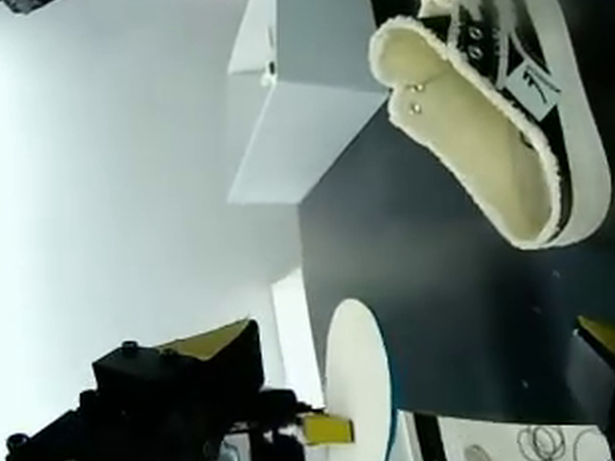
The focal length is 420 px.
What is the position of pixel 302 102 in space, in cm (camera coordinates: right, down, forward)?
(-0.9, -14.7, 47.8)

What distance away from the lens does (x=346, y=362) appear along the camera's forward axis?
33.8cm

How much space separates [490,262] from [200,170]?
1.464 meters

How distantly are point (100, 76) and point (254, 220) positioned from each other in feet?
3.021

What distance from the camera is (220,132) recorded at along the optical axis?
170.4cm

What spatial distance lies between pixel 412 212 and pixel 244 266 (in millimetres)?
1242

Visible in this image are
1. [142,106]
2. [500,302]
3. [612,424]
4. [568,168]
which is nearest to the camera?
[612,424]

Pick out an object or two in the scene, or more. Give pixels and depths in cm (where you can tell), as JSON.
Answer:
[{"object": "insole", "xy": [358, 414], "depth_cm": 31.3}, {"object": "shoe", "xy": [496, 116]}]

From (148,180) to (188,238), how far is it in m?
0.275

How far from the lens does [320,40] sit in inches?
18.41

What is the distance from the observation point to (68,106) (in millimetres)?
1512

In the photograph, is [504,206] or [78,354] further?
[78,354]

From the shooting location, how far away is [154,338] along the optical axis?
145.3 centimetres

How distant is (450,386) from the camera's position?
0.394 metres

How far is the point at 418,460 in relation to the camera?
1592mm

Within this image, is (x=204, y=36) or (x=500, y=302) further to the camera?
(x=204, y=36)

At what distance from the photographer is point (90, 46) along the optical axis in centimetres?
158.5

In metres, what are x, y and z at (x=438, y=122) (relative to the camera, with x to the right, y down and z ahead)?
(0.090, -0.076, 0.278)
